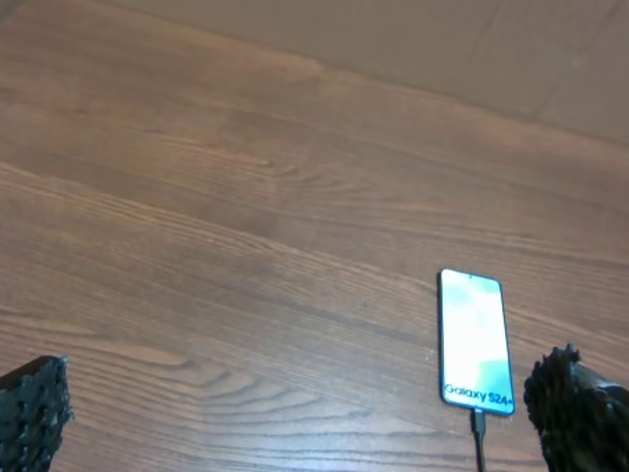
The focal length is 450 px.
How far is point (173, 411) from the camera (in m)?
0.414
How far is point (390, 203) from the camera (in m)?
0.597
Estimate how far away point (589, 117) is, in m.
0.731
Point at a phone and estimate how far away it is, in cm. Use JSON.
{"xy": [475, 361], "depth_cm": 47.9}
